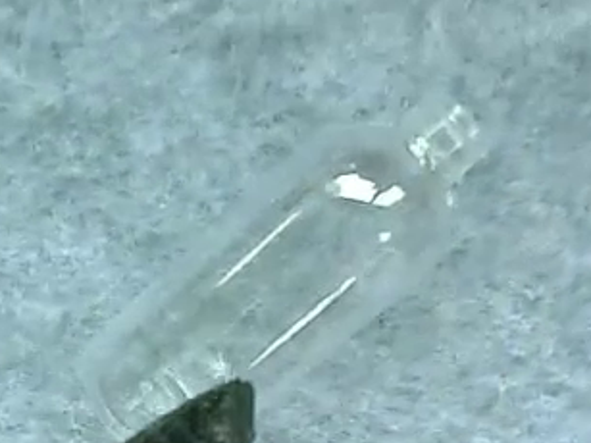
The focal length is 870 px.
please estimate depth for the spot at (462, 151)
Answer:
About 8.4 in.
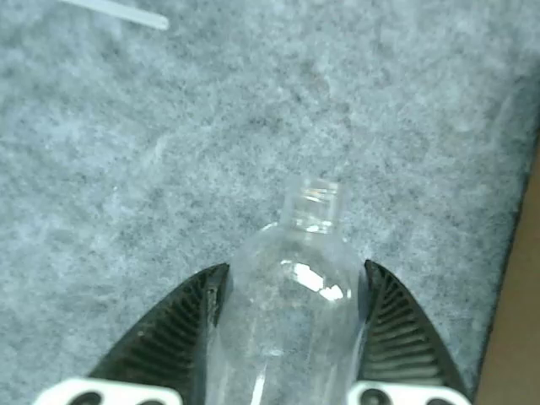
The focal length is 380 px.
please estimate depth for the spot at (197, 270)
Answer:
About 5.0 in.
